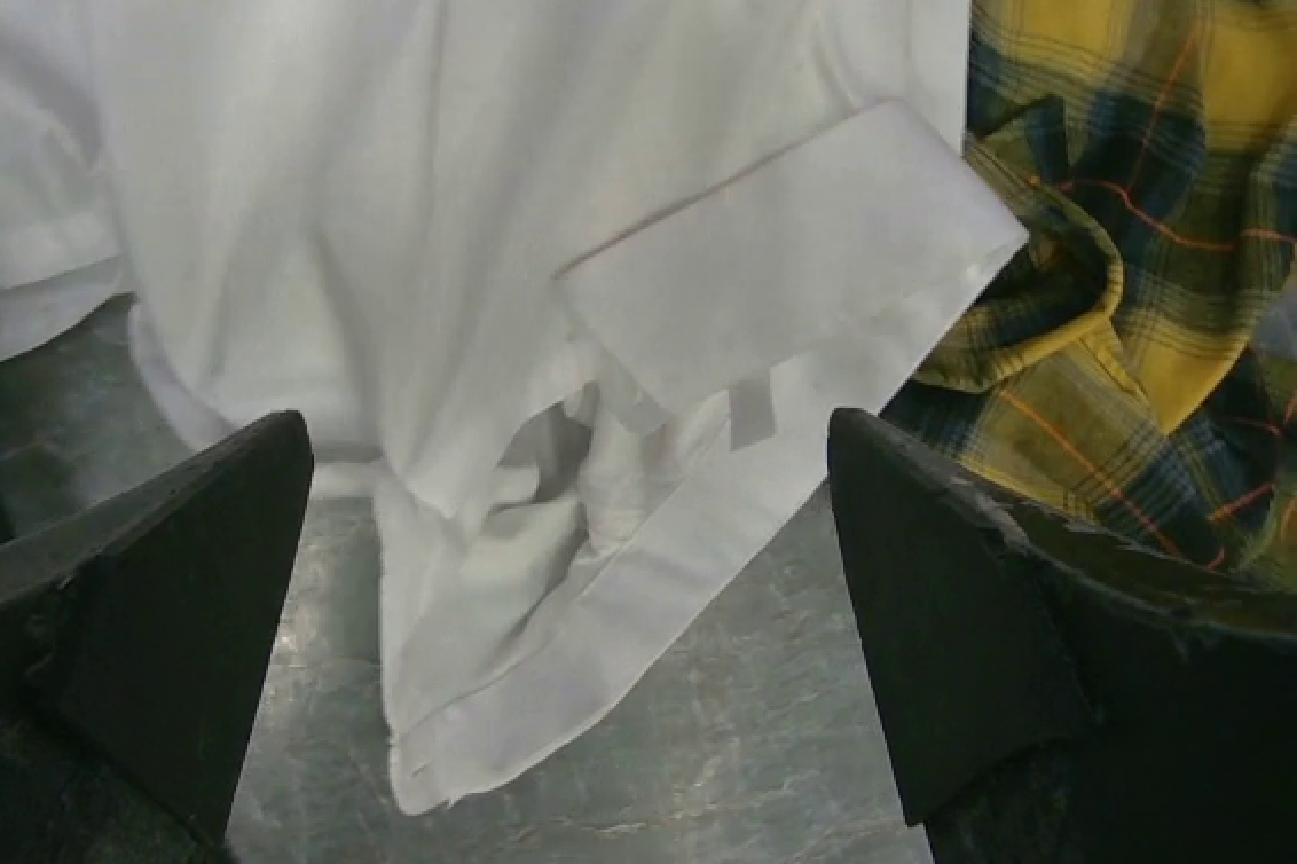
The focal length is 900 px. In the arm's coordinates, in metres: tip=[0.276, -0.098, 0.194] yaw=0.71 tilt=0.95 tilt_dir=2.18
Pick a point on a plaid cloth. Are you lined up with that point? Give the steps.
Plaid cloth: at (1101, 386)
Where the gripper would land if it went straight down: (515, 408)
Offset right in the image ≈ 0.200 m
Offset up in the image ≈ 0.004 m
Image right, in the arm's axes = (cos(yaw), sin(yaw)) = (cos(0.71), sin(0.71)) = (0.758, 0.652)
Image up, in the arm's axes = (-sin(yaw), cos(yaw)) = (-0.652, 0.758)
Move = offset right × image right + offset up × image up = 0.200 × (0.758, 0.652) + 0.004 × (-0.652, 0.758) = (0.149, 0.133) m
New position = tip + move = (0.276, -0.098) + (0.149, 0.133) = (0.425, 0.035) m
Distance to move = √(0.149² + 0.133²) = 0.200 m
Lined up (within 0.02 m)? 0.200 ≥ 0.02, so no
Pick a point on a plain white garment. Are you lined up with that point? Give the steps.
Plain white garment: at (525, 92)
Where the gripper would land if it went straight down: (515, 408)
Offset right in the image ≈ -0.001 m
Offset up in the image ≈ 0.074 m
Image right, in the arm's axes = (cos(yaw), sin(yaw)) = (cos(0.71), sin(0.71)) = (0.758, 0.652)
Image up, in the arm's axes = (-sin(yaw), cos(yaw)) = (-0.652, 0.758)
Move = offset right × image right + offset up × image up = -0.001 × (0.758, 0.652) + 0.074 × (-0.652, 0.758) = (-0.049, 0.055) m
New position = tip + move = (0.276, -0.098) + (-0.049, 0.055) = (0.227, -0.043) m
Distance to move = √((-0.049)² + 0.055²) = 0.074 m
Lined up (within 0.02 m)? 0.074 ≥ 0.02, so no
